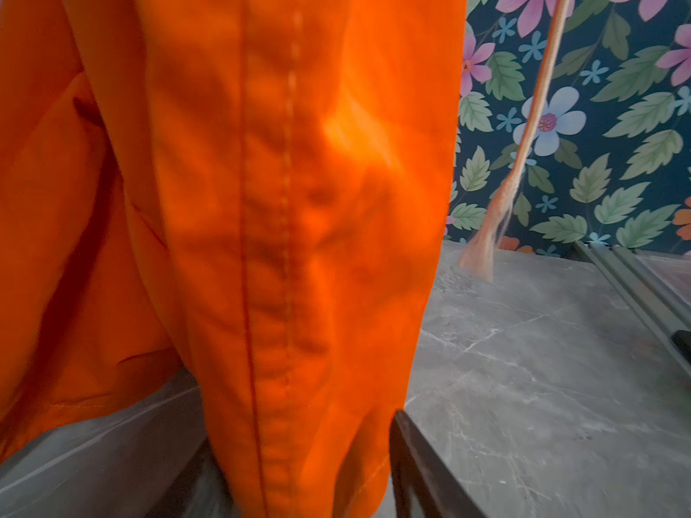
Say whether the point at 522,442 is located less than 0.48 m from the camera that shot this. yes
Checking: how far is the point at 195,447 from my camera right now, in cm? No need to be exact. roughly 21 cm
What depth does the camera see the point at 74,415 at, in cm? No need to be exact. roughly 20 cm
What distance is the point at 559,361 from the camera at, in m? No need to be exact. roughly 0.31 m
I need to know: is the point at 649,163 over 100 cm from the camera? no
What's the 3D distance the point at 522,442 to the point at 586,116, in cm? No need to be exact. roughly 46 cm
